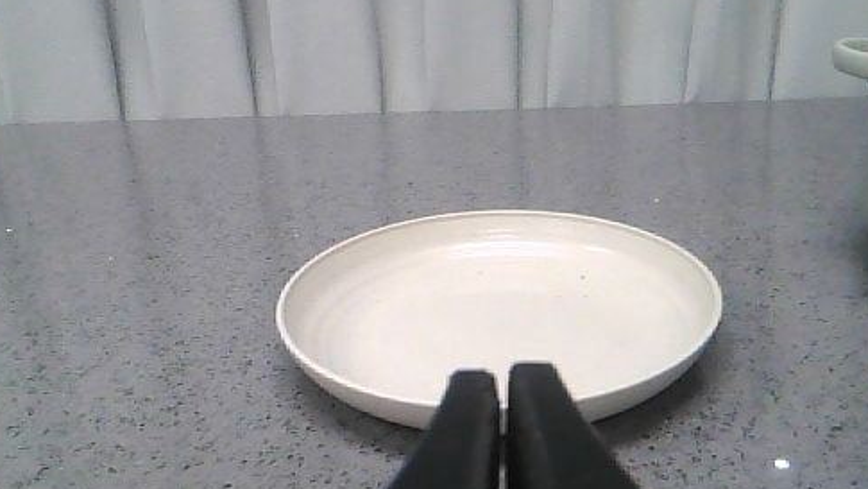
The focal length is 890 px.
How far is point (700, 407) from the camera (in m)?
0.358
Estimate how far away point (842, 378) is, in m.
0.376
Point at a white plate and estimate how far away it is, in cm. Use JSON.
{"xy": [417, 301], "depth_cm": 43.6}
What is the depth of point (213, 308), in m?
0.453
